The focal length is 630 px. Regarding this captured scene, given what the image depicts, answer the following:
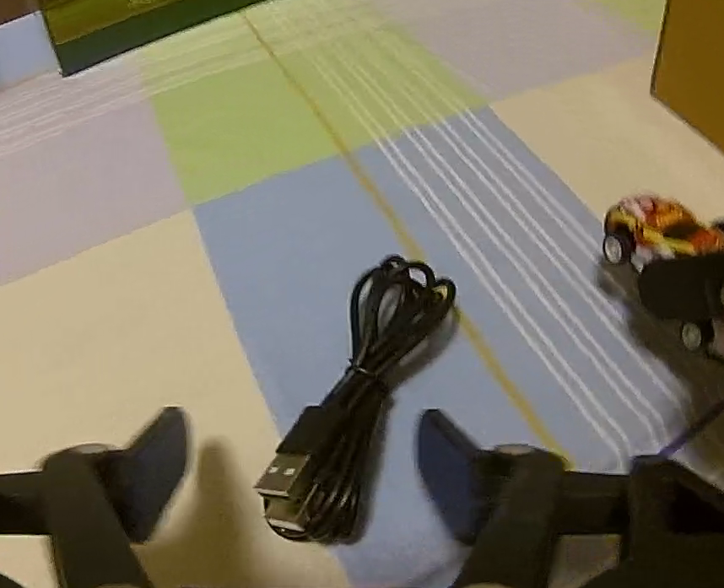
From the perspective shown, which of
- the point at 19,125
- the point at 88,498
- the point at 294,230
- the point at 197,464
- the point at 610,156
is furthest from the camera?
the point at 19,125

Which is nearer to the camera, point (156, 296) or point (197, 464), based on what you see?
point (197, 464)

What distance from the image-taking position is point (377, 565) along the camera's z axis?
0.160 metres

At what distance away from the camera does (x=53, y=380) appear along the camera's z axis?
198 millimetres

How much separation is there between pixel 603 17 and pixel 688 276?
0.262 m

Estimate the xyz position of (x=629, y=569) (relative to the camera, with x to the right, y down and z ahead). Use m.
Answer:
(0.032, 0.033, 0.065)

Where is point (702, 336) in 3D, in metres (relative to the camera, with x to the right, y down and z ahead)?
(0.101, 0.013, 0.167)

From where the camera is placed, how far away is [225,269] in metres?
0.229

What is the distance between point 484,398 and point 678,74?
20.1 centimetres

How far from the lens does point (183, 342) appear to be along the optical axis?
8.21 inches

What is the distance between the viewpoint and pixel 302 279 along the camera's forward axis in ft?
0.739

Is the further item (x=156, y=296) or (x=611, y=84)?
(x=611, y=84)

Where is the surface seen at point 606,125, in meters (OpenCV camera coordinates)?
(0.119, -0.079, 0.280)

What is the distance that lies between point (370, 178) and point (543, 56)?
5.61 inches

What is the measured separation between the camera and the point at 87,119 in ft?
0.975

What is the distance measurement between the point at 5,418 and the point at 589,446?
19.0cm

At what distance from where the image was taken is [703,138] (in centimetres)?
27.4

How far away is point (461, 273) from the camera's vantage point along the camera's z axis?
22.5cm

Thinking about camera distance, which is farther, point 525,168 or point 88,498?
point 525,168

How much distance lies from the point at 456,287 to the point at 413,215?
49 mm

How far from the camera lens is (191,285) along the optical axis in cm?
22.4

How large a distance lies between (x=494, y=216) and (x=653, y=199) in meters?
0.067

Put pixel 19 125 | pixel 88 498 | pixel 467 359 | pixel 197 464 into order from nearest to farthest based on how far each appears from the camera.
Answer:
pixel 88 498 → pixel 197 464 → pixel 467 359 → pixel 19 125
